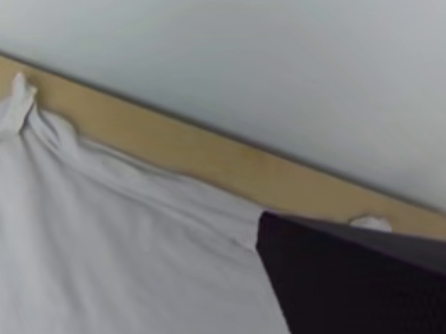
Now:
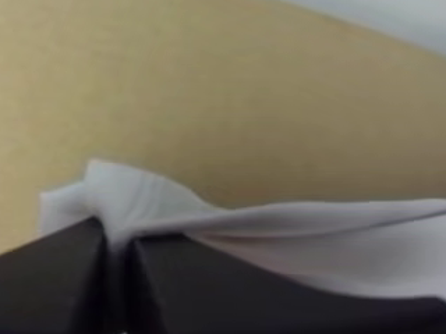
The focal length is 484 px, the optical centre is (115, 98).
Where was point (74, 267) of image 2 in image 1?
on the gripper
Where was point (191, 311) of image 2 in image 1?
on the gripper
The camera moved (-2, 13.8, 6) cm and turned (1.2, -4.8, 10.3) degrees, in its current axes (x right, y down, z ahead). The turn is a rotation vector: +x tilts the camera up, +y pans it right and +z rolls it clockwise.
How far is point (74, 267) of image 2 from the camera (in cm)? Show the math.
In image 1: it moves with the camera, so can't triangulate
Depth ≈ 6.9 cm
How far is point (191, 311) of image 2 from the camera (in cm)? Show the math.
In image 1: it moves with the camera, so can't triangulate
Depth ≈ 4.9 cm
